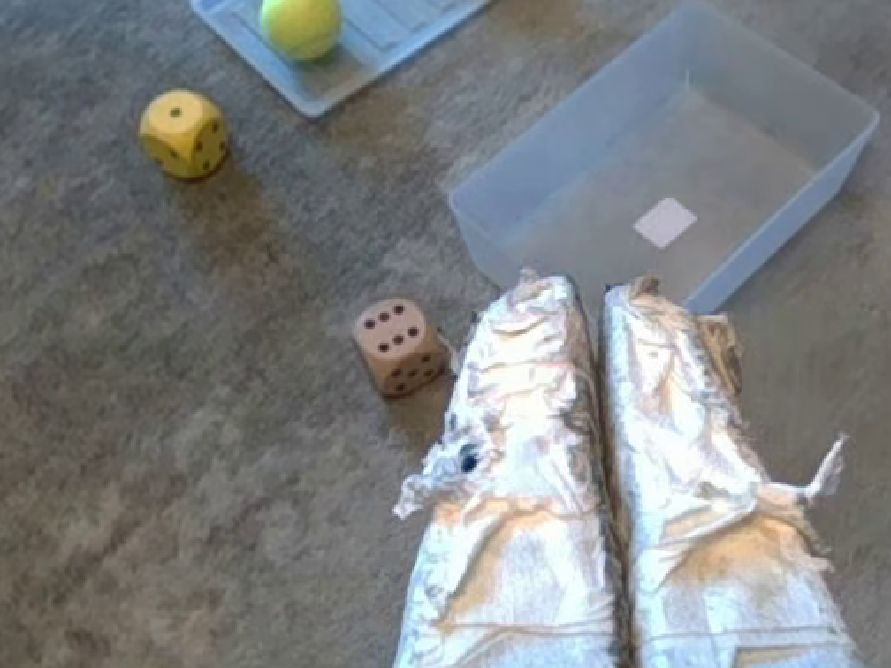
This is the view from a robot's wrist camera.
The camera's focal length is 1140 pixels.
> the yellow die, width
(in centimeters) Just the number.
6.4
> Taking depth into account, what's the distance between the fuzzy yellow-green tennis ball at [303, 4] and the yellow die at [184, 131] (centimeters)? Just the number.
14.4
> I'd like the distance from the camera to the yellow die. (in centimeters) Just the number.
85.9
